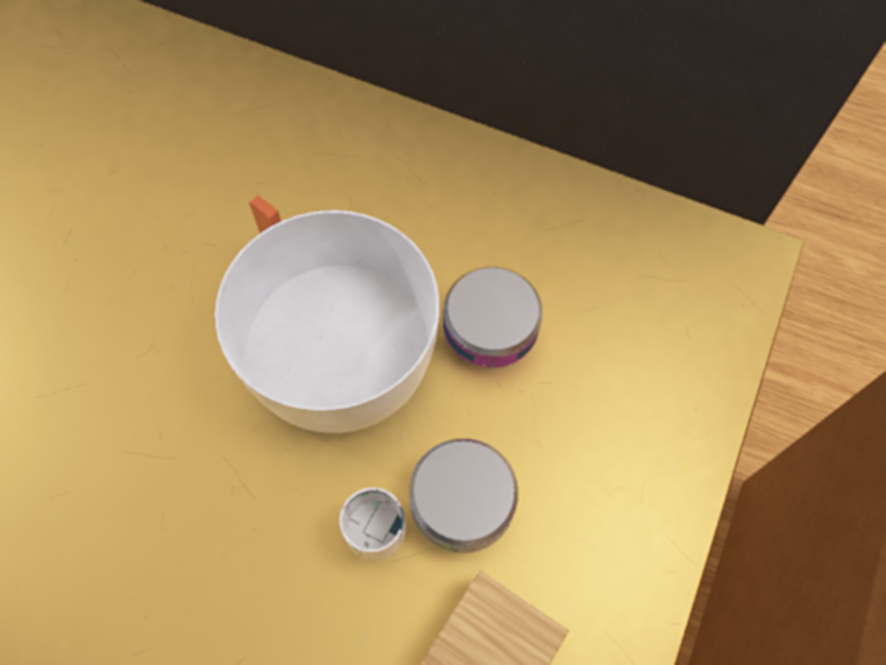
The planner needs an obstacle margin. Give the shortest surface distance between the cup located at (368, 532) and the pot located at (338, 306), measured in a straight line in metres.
0.055
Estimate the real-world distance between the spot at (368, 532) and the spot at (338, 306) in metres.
0.203
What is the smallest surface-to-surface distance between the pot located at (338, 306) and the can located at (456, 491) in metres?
0.046
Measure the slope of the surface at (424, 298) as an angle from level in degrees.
83
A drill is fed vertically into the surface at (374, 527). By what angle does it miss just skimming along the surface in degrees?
90
